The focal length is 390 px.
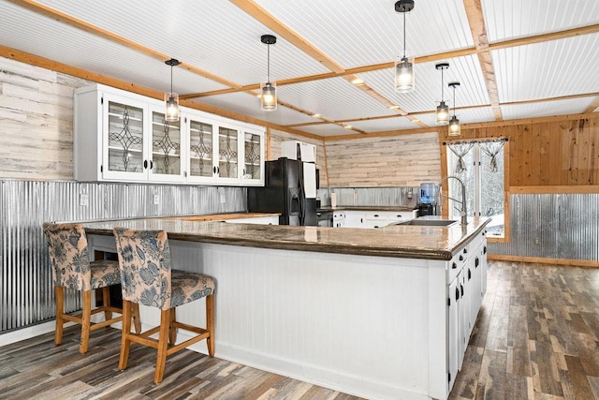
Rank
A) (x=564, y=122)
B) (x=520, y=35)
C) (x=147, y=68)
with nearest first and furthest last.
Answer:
1. (x=520, y=35)
2. (x=147, y=68)
3. (x=564, y=122)

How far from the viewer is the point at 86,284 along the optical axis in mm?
2801

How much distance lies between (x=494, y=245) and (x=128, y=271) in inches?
249

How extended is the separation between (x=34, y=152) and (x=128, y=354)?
2.00m

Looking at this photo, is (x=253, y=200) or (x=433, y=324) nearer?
(x=433, y=324)

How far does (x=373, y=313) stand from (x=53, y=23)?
296 cm

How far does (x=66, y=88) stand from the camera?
3.72 meters

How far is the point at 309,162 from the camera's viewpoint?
6742 mm

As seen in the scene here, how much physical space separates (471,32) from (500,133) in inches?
174

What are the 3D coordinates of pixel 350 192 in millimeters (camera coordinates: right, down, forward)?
(1068, -157, 8258)

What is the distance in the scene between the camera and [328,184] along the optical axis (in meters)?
8.33

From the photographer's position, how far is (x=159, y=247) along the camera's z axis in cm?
234

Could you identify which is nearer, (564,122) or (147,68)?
(147,68)

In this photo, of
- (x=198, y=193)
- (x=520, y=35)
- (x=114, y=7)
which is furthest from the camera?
(x=198, y=193)

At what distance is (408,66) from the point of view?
2.42 meters

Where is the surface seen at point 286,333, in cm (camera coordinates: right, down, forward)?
(-8, 84, 248)

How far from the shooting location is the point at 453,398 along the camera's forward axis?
2.21 m

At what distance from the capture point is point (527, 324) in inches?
136

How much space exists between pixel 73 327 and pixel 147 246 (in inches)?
68.3

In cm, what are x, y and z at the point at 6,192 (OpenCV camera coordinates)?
(-237, -6, 318)

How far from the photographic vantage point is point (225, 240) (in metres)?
2.36

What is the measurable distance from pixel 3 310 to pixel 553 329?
177 inches
